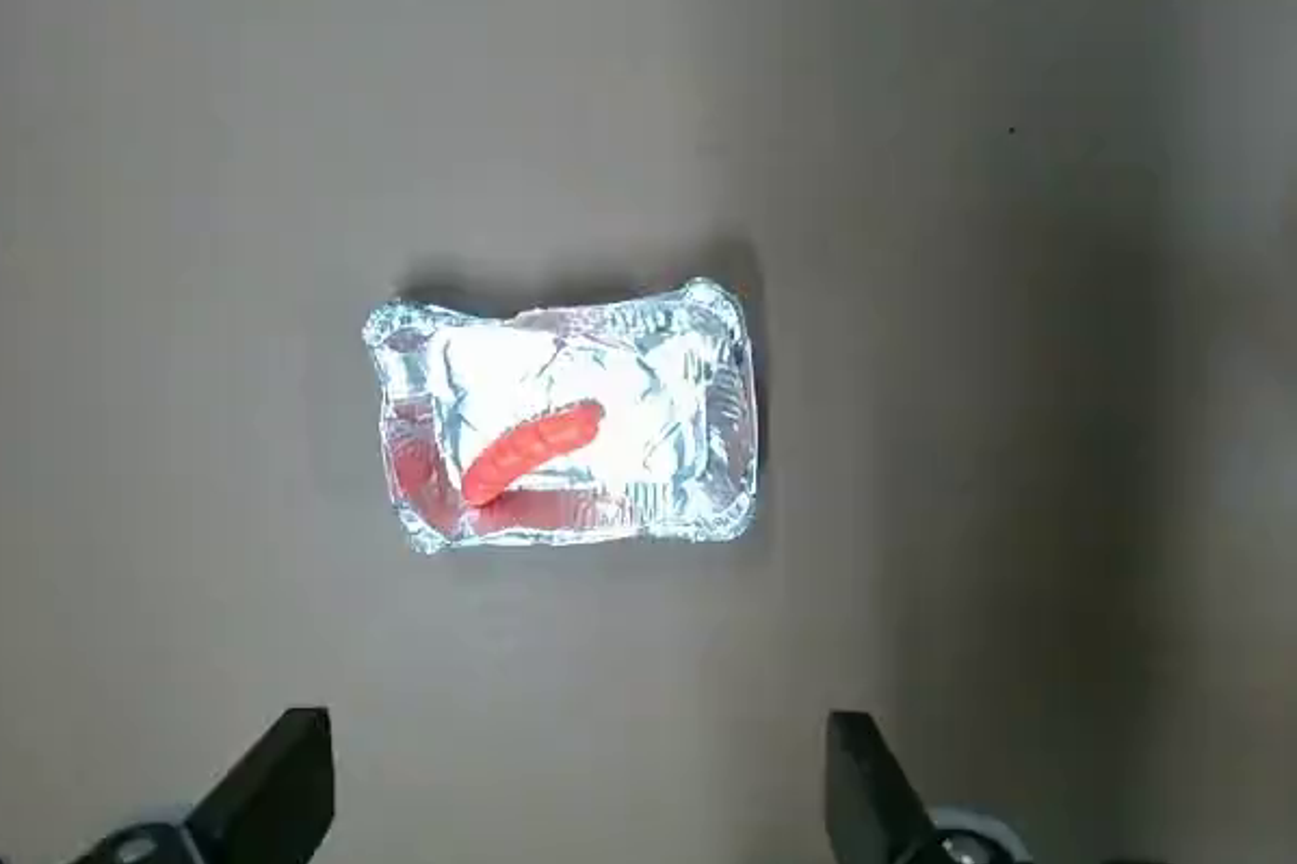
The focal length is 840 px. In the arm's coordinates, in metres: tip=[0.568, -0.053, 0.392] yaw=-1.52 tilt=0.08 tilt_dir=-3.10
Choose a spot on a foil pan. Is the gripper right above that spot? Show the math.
Foil pan: pixel (657, 364)
Going straight down, the gripper lands at: (626, 406)
Gap right in the image ≈ 0.019 m
Gap up in the image ≈ 0.026 m
Image right, in the arm's axes = (cos(yaw), sin(yaw)) = (cos(-1.52), sin(-1.52)) = (0.051, -0.999)
Image up, in the arm's axes = (-sin(yaw), cos(yaw)) = (0.999, 0.051)
Move = gap right × image right + gap up × image up = 0.019 × (0.051, -0.999) + 0.026 × (0.999, 0.051) = (0.027, -0.018) m
Target = tip + move = (0.568, -0.053) + (0.027, -0.018) = (0.595, -0.071) m
Distance to move = √(0.027² + (-0.018)²) = 0.032 m
Lined up (within 0.02 m)? 0.032 ≥ 0.02, so no
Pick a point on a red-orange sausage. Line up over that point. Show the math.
Red-orange sausage: pixel (518, 451)
Going straight down, the gripper lands at: (626, 406)
Gap right in the image ≈ -0.068 m
Gap up in the image ≈ -0.028 m
Image right, in the arm's axes = (cos(yaw), sin(yaw)) = (cos(-1.52), sin(-1.52)) = (0.051, -0.999)
Image up, in the arm's axes = (-sin(yaw), cos(yaw)) = (0.999, 0.051)
Move = gap right × image right + gap up × image up = -0.068 × (0.051, -0.999) + (-0.028) × (0.999, 0.051) = (-0.031, 0.067) m
Target = tip + move = (0.568, -0.053) + (-0.031, 0.067) = (0.537, 0.014) m
Distance to move = √((-0.031)² + 0.067²) = 0.074 m
Lined up already (within 0.02 m)? 0.074 ≥ 0.02, so no
